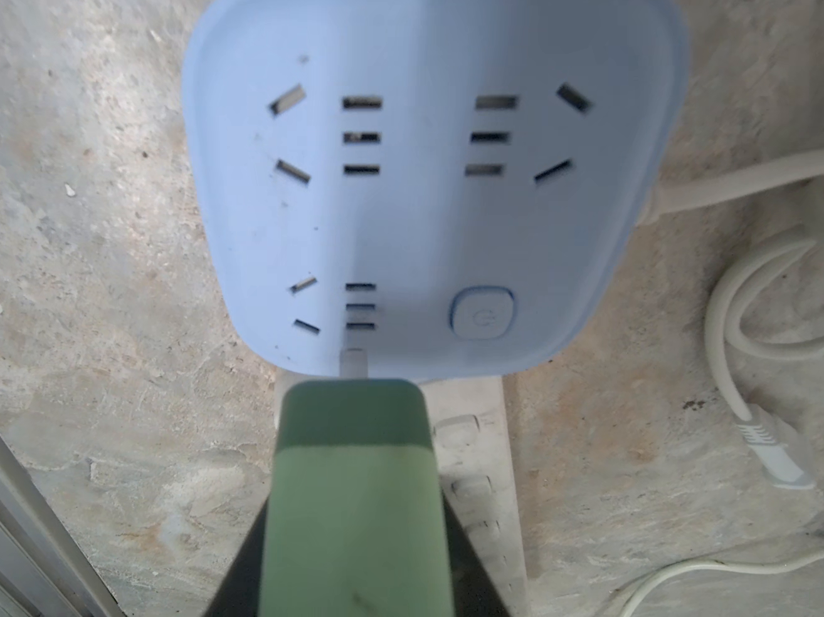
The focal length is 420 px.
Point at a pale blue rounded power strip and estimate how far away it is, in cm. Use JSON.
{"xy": [432, 106], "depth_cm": 8.2}
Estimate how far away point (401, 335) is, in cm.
11.3
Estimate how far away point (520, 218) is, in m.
0.10
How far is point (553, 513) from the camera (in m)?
0.26
